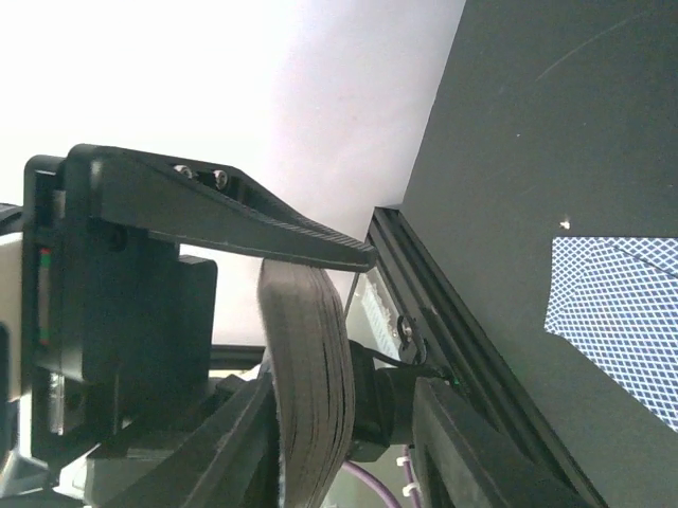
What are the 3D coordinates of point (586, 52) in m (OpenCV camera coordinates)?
(0.159, -0.129, 0.259)

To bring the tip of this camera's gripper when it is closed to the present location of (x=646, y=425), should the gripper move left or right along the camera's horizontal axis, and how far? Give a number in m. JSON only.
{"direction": "right", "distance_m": 0.151}

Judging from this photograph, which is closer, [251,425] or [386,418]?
[251,425]

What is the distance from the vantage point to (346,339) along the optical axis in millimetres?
96

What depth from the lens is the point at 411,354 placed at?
41.6 centimetres

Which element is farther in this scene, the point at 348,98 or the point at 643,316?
the point at 348,98

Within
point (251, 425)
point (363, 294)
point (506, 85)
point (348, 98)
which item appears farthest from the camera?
point (363, 294)

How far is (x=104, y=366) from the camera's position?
0.417 feet

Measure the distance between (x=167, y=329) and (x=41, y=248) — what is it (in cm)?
5.0

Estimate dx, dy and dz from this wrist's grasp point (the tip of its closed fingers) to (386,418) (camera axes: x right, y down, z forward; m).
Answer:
(0.036, 0.090, 0.216)

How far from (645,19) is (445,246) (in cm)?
22.8

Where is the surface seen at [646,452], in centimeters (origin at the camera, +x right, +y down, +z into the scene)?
(15.3, 9.7, 20.2)

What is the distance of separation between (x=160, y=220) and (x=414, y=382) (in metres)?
0.28

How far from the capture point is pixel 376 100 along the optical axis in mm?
522

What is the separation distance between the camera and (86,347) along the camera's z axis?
0.399ft

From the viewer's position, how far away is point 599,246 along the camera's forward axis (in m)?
0.24

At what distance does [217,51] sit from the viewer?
462 millimetres

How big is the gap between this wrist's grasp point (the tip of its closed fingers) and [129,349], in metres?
0.08

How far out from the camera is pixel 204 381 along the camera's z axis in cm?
17.6

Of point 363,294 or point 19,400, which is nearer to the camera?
point 19,400

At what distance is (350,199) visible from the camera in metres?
0.59

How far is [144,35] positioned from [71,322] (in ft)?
1.41

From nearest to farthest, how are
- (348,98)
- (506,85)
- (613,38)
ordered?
(613,38) → (506,85) → (348,98)

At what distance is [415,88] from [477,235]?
10.05 inches

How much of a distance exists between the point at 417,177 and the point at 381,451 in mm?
299

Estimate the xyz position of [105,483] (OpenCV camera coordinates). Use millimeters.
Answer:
(-70, 70, 125)

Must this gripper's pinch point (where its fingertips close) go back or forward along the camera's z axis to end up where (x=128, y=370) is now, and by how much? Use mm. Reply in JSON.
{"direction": "forward", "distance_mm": 40}
